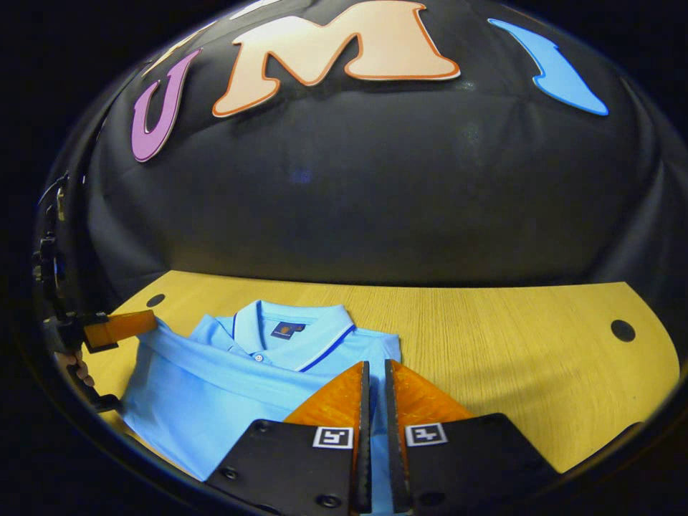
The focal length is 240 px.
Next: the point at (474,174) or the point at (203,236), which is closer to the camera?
I'd say the point at (474,174).
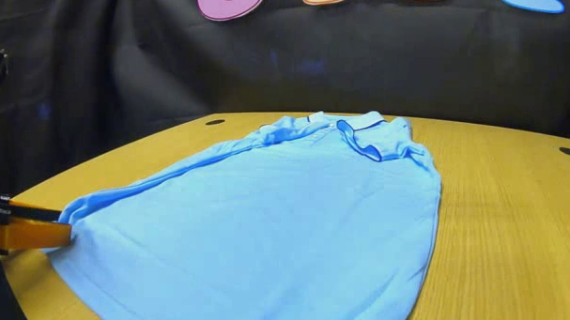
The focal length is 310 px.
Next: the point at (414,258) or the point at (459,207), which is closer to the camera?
I'd say the point at (414,258).
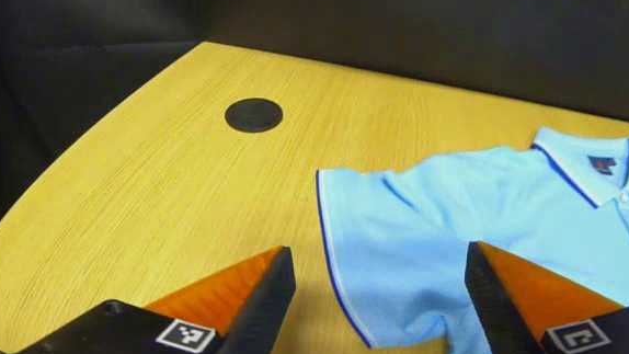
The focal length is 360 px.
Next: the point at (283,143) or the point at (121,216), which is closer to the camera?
I'd say the point at (121,216).
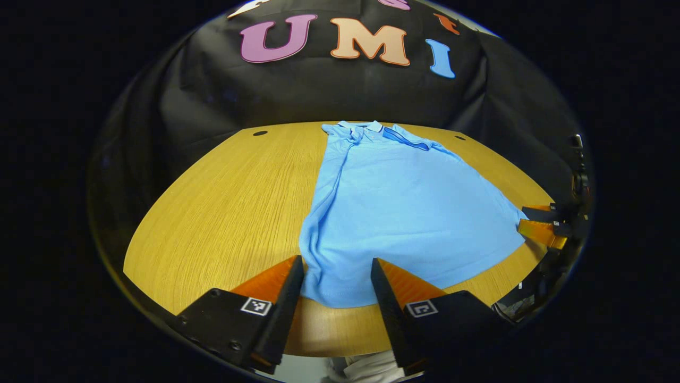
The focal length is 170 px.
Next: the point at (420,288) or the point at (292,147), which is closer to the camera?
I'd say the point at (420,288).
